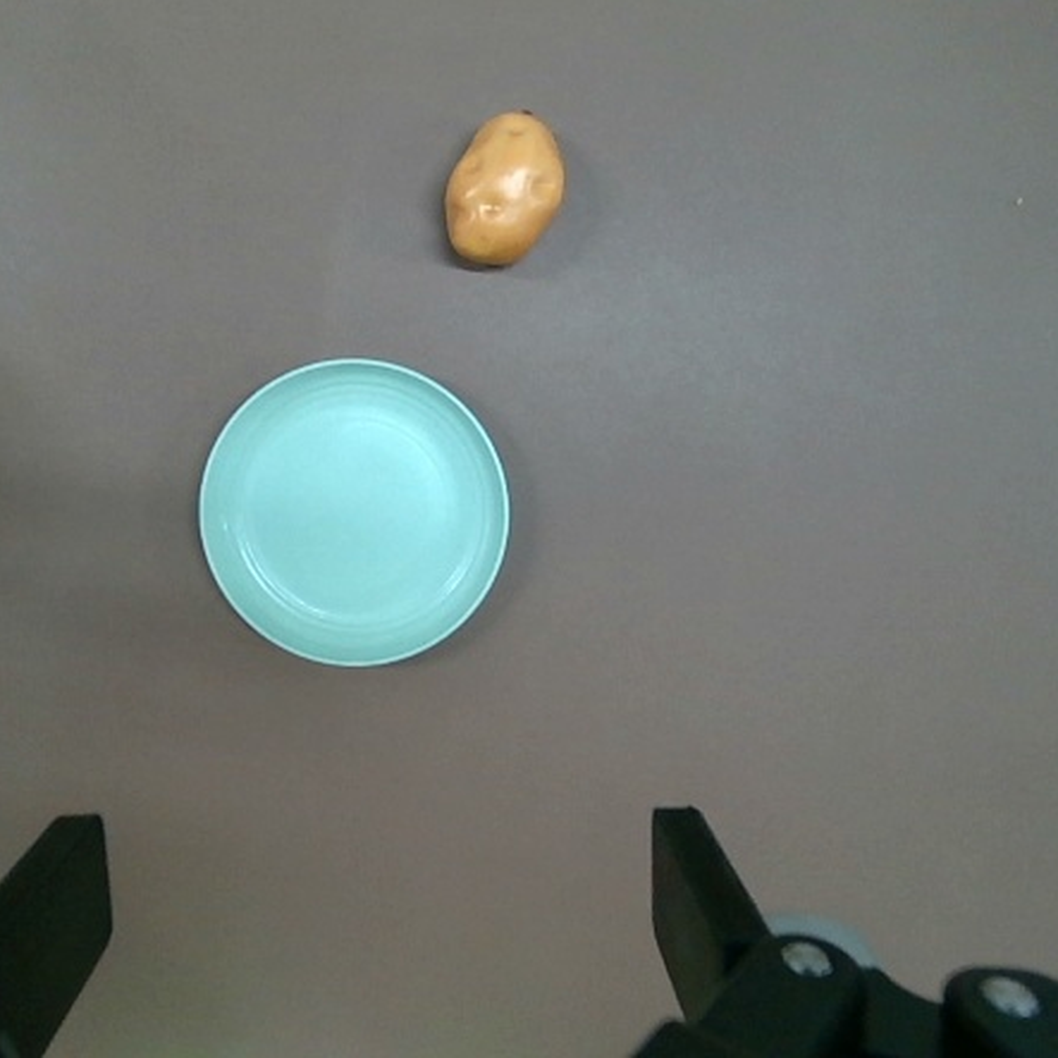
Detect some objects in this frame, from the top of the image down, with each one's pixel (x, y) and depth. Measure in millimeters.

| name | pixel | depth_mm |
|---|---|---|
| brown potato | [502, 194] | 543 |
| turquoise plate | [354, 512] | 603 |

